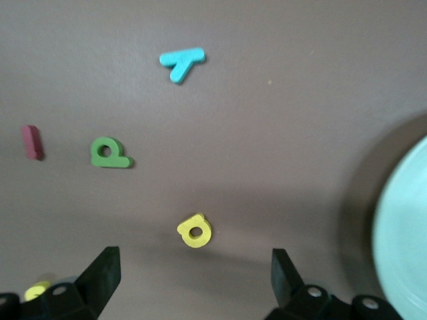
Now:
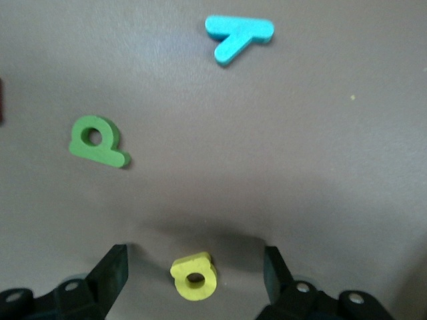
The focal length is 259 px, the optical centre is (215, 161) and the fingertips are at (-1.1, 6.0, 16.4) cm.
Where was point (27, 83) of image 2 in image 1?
[55, 127]
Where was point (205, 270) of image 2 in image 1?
[201, 223]
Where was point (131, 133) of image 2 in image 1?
[129, 142]
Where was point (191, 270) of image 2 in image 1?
[191, 226]
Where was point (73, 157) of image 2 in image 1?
[95, 168]
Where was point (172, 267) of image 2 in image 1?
[178, 227]
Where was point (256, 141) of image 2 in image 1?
[213, 127]
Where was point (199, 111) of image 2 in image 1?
[170, 117]
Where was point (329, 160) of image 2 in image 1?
[266, 127]
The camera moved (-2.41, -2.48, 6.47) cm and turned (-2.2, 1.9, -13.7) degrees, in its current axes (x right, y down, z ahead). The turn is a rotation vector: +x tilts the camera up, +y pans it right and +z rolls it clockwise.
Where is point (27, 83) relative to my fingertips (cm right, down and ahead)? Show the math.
Match in image 1: (55, 127)
Lens distortion: small
Corrected for the turn = (55, 127) rotated by (2.2, -1.9, 13.7) degrees = (56, 77)
Parallax in x = 56 - 27 = 29 px
Pixels from centre = 56 - 215 = -159 px
Depth = (focal length * move right - pixels from centre * move ahead) / parallax = (259 * (-2.41) - (-159) * 6.47) / 29 = (-624.19 - (-1028.73)) / 29 = 404.54 / 29 = 13.9 cm
Right of the camera = (x - centre x) * depth / focal length = (27 - 215) * 13.9 / 259 = -10.1 cm
Down from the camera = (y - centre y) * depth / focal length = (83 - 161) * 13.9 / 259 = -4.2 cm
Offset = (right, down, depth) - fingertips = (-10.1, -4.2, 13.9) - (-1.1, 6.0, 16.4) = (-9.0, -10.2, -2.5) cm
Between the fingers? no
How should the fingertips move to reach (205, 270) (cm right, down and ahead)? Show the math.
Match in image 1: (201, 223)
Lens distortion: small
Corrected for the turn = (201, 223) rotated by (2.2, -1.9, 13.7) degrees = (180, 207)
Parallax in y = 207 - 270 = -63 px
Pixels from centre = 207 - 161 = 46 px
Depth = (focal length * move down - pixels from centre * move ahead) / parallax = (259 * (-2.48) - 46 * 6.47) / (-63) = (-642.32 - 297.62) / (-63) = -939.94 / (-63) = 14.9 cm
Right of the camera = (x - centre x) * depth / focal length = (205 - 215) * 14.9 / 259 = -0.6 cm
Down from the camera = (y - centre y) * depth / focal length = (270 - 161) * 14.9 / 259 = 6.3 cm
Offset = (right, down, depth) - fingertips = (-0.6, 6.3, 14.9) - (-1.1, 6.0, 16.4) = (0.5, 0.3, -1.5) cm
Between the fingers? yes
